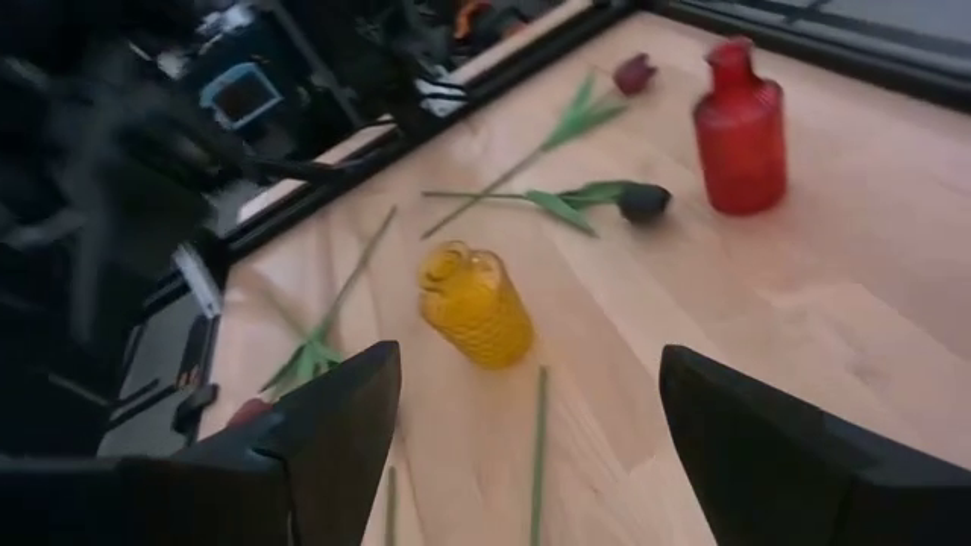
Pulling a string tight with the red vase at (739, 111) as the anchor and the green leaf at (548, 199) as the far end, which way does it stretch in the image, left or right?
Answer: left
In a left-right mirrored copy of the photo, which side of the green leaf is the red vase at (739, 111) on, right or left?
Answer: left
